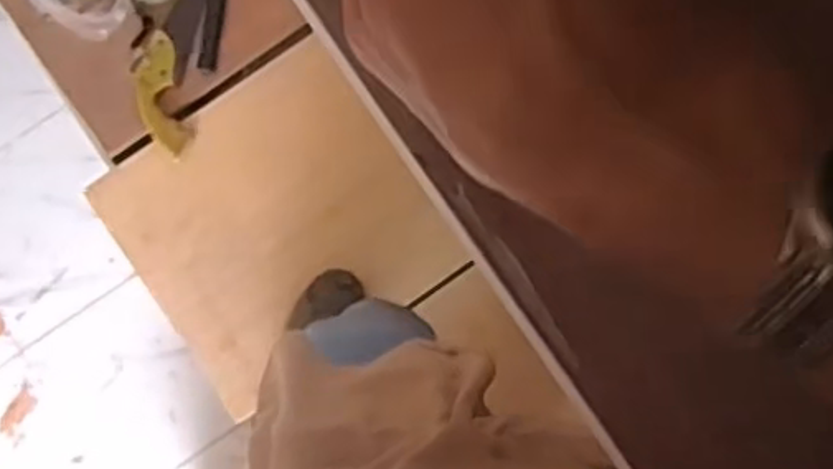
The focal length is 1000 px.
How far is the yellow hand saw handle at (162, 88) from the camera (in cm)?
132.7
